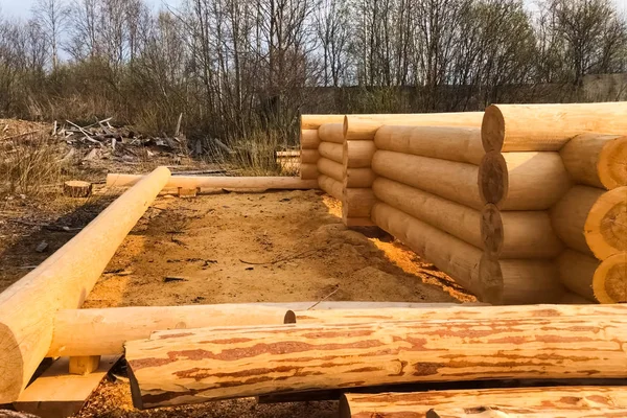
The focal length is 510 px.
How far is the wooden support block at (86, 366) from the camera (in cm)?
289.5
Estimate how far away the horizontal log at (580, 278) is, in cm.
319.7
